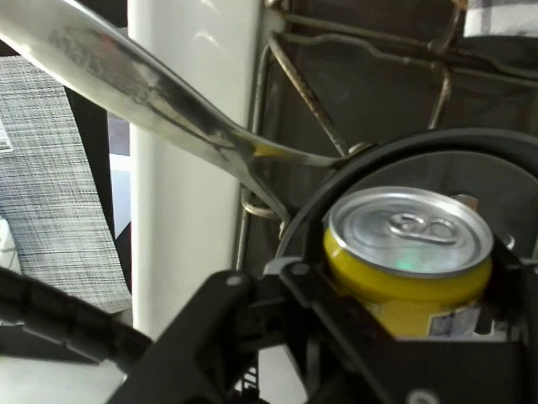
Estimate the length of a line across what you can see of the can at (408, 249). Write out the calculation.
Actual size ≈ 5.5 cm
Opposite edges: (348, 195), (468, 303)
Apparent size = sqrt((468 - 348)^2 + (303 - 195)^2) = 161 px
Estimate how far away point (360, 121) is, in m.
0.281
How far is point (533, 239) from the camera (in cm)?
24.9
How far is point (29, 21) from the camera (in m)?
0.139
